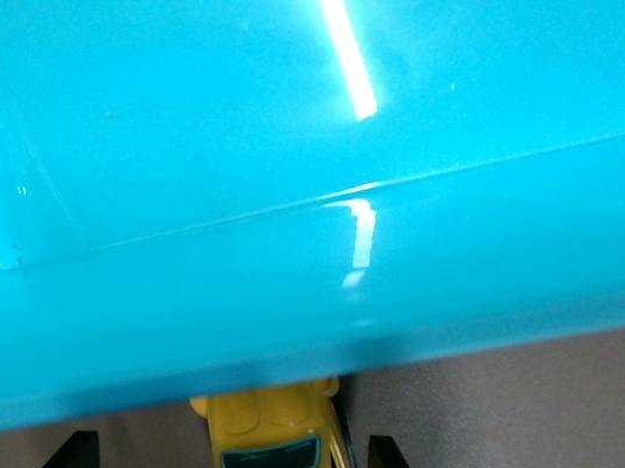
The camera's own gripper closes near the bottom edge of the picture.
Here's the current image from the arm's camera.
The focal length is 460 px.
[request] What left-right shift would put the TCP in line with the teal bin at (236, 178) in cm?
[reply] 0.2 centimeters right
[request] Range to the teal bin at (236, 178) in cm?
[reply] 14.7 centimeters
